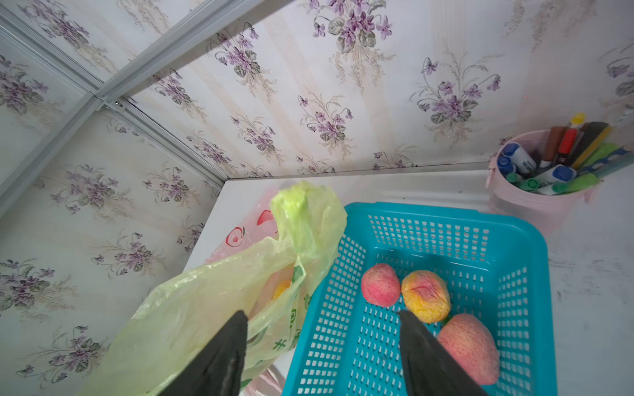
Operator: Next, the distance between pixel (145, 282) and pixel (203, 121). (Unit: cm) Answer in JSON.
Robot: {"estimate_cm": 48.4}
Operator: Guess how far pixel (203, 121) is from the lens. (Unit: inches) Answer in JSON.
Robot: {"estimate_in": 23.5}
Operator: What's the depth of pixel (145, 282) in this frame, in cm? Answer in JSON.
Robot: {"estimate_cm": 66.5}
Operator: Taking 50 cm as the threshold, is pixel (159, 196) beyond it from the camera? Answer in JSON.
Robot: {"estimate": true}
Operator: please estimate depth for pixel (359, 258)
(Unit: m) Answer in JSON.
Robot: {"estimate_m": 0.413}
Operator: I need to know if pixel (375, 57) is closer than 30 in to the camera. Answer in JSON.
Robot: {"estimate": true}
